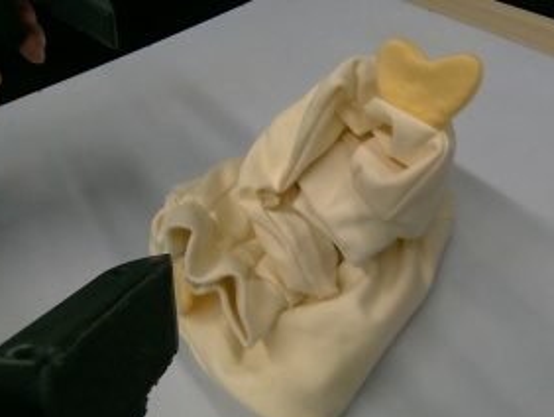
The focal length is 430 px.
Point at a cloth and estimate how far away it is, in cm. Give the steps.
Pixel: (319, 256)
Edge pixels: (207, 372), (431, 59)
Size in pixels = √((431 − 207)² + (372 − 59)²) = 385 px
Real size ≈ 17.0 cm
Depth = focal length × real size ÷ size in pixels = 430 × 17.0 ÷ 385 = 19.0 cm
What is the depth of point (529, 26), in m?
0.426
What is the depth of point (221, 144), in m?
0.348
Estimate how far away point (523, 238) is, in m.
0.253
